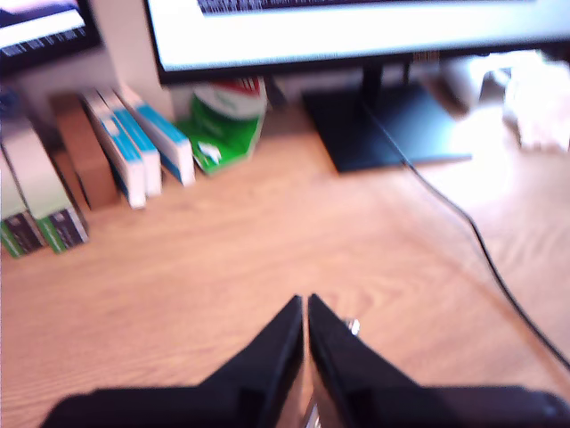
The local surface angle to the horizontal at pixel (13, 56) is 90 degrees.
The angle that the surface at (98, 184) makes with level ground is 90 degrees.
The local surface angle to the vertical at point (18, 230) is 0 degrees.
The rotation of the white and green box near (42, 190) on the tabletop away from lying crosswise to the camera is 55 degrees.
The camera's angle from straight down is 44 degrees.
